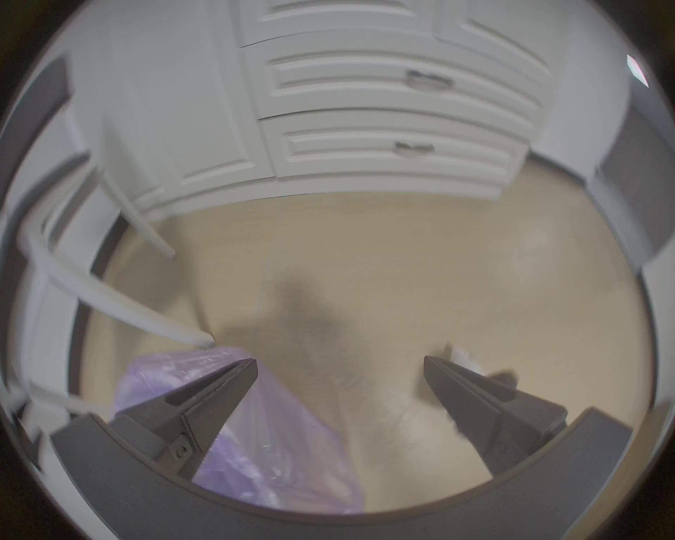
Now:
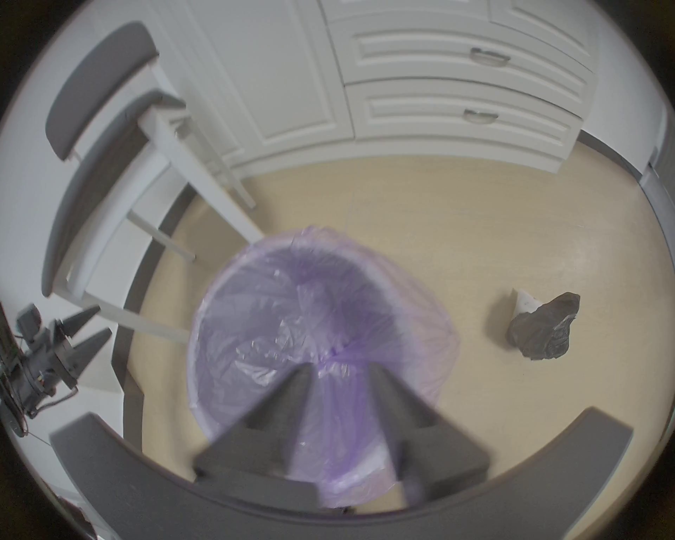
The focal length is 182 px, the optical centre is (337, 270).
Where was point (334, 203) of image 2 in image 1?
[252, 255]
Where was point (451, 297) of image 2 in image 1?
[376, 364]
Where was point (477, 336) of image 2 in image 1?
[406, 401]
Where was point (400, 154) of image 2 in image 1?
[326, 191]
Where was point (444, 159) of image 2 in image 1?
[374, 195]
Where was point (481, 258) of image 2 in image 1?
[409, 314]
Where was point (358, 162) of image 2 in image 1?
[281, 202]
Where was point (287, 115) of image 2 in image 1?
[202, 154]
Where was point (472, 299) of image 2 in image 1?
[400, 363]
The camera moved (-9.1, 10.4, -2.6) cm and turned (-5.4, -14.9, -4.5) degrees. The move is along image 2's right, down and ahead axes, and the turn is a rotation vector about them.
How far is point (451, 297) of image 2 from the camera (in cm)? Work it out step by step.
Match in image 1: (376, 364)
Lens distortion: too large to triangulate
Estimated depth ≈ 33.8 cm
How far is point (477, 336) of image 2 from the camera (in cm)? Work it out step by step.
Match in image 1: (406, 401)
Lens distortion: too large to triangulate
Estimated depth ≈ 29.1 cm
